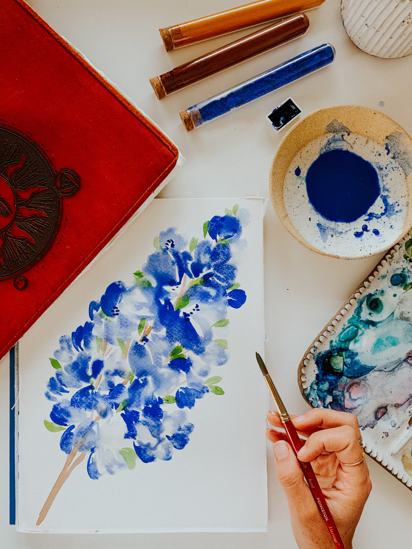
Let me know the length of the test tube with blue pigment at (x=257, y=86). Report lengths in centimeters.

12 centimeters

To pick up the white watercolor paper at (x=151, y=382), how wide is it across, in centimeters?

19 centimeters

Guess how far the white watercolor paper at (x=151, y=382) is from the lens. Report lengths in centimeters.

37 centimeters

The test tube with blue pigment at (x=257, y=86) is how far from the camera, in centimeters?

36 centimeters

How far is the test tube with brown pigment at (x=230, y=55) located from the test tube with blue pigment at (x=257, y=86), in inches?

1 inch

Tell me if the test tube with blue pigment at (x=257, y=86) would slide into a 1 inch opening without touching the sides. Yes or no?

yes

